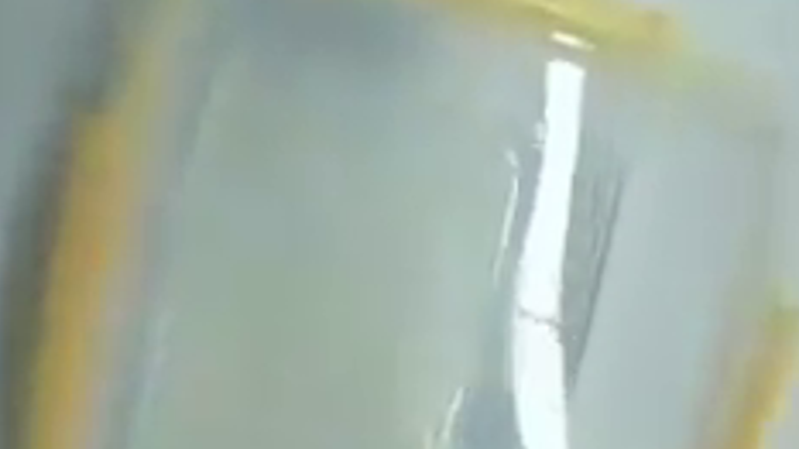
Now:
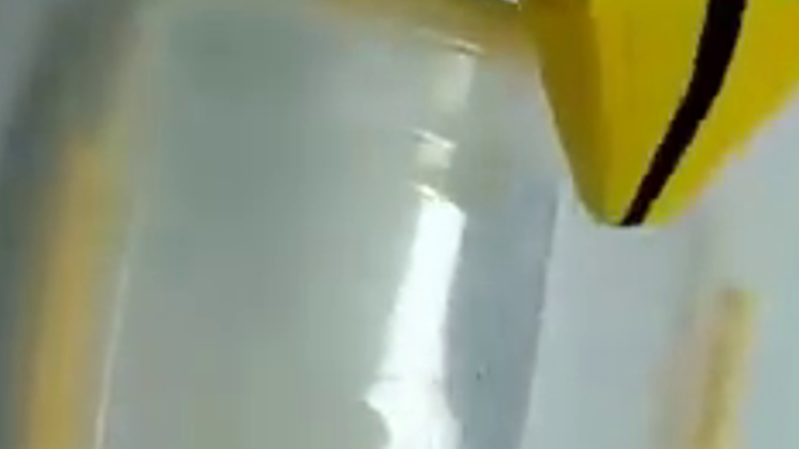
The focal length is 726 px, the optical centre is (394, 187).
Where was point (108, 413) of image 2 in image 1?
[140, 384]
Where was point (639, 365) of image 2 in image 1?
[692, 365]
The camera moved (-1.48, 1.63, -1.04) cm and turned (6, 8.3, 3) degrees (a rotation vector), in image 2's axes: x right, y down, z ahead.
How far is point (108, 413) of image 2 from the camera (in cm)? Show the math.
Match in image 1: (140, 384)
Lens distortion: too large to triangulate
Depth by eye ≈ 17.8 cm
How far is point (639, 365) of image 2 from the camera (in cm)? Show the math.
Match in image 1: (692, 365)
Lens distortion: too large to triangulate
Depth by eye ≈ 23.3 cm
